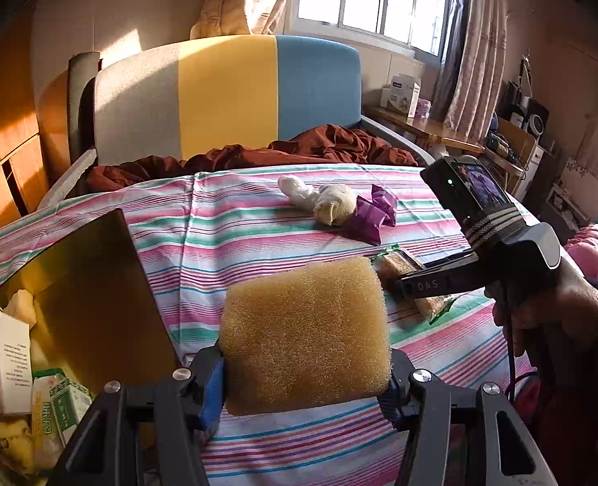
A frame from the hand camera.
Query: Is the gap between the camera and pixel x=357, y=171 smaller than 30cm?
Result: Nope
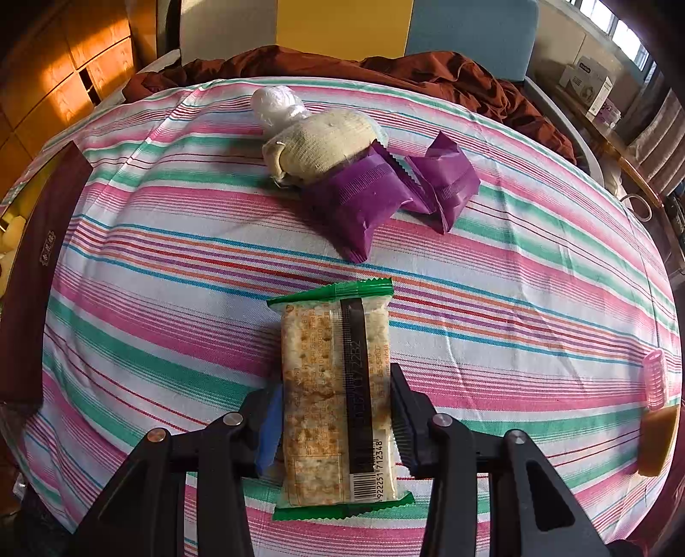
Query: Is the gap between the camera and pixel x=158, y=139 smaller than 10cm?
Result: Nope
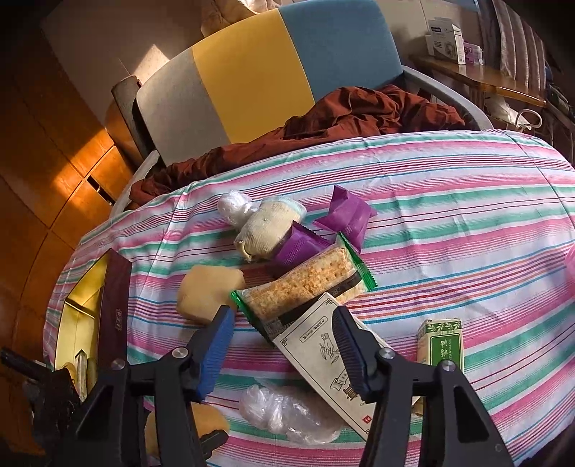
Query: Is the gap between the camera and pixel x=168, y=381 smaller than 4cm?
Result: Nope
